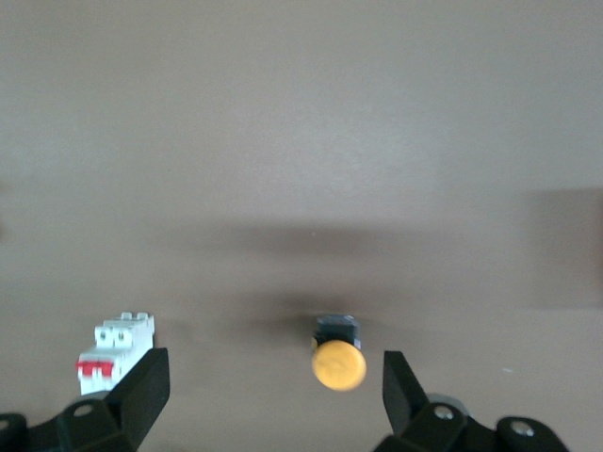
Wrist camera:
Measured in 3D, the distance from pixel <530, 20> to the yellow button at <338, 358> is 13.1 inches.
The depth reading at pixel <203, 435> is 14.8 inches.
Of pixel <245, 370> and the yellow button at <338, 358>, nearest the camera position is the yellow button at <338, 358>.
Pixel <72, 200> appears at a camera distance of 14.3 inches.
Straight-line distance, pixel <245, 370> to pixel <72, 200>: 9.6 inches.
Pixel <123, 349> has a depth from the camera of 12.8 inches.
